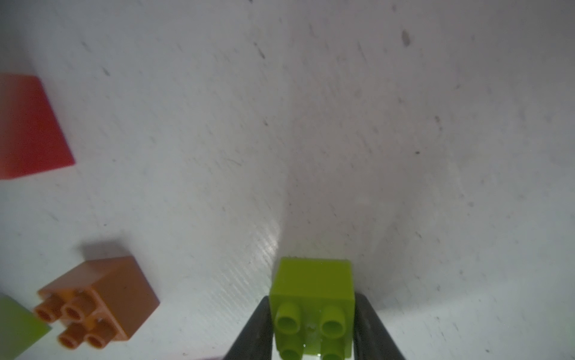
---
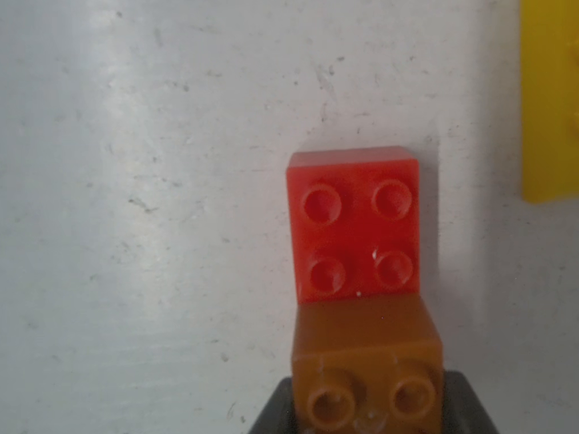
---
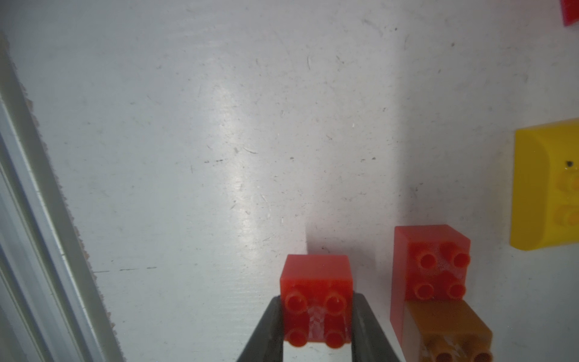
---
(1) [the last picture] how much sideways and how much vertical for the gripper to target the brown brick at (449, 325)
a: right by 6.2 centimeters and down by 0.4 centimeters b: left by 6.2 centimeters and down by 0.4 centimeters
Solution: a
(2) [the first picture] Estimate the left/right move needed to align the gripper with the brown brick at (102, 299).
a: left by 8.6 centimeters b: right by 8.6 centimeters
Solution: a
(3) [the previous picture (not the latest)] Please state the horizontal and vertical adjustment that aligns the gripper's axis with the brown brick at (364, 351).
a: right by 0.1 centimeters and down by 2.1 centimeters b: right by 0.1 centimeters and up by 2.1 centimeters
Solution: b
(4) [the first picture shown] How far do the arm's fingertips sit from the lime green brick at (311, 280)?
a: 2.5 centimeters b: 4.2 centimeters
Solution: a
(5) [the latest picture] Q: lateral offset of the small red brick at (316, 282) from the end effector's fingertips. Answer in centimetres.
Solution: right by 0.2 centimeters
